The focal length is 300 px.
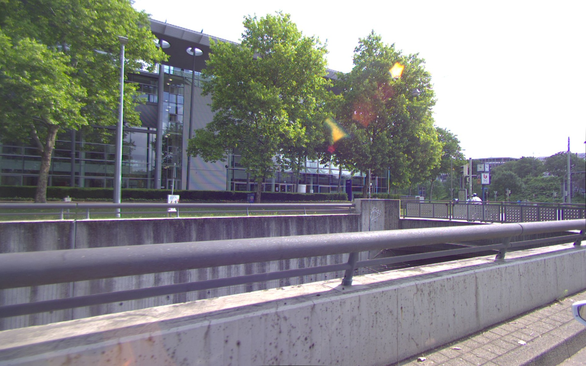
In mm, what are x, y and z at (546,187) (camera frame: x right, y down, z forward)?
(60824, 426, 72861)

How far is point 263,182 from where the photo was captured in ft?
94.5

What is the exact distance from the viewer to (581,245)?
4321mm

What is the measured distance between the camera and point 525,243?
9831 millimetres

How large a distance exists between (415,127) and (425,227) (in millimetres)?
17098

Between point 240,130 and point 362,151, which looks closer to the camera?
point 240,130

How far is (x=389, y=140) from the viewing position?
2692cm

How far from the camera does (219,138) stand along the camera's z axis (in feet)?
74.1

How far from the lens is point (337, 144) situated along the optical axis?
28.8m

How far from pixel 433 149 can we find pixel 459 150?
36910 millimetres

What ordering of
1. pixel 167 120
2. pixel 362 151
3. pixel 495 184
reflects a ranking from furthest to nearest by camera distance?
pixel 495 184 → pixel 167 120 → pixel 362 151

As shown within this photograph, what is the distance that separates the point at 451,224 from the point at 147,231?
11742mm

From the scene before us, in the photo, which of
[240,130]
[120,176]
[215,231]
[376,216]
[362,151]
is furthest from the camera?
[120,176]

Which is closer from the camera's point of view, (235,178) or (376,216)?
(376,216)

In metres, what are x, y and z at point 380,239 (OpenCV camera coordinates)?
(3.70, 2.27, 13.10)

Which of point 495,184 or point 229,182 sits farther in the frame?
point 495,184

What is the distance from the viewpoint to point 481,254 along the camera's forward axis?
17.2m

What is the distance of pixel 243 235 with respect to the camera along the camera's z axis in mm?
9918

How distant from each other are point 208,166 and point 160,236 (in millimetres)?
34993

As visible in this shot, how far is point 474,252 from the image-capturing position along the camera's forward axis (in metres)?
16.9

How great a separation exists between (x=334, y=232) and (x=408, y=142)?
767 inches

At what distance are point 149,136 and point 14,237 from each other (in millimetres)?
38806

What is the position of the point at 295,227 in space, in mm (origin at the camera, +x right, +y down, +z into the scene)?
(11, 1479, 10957)
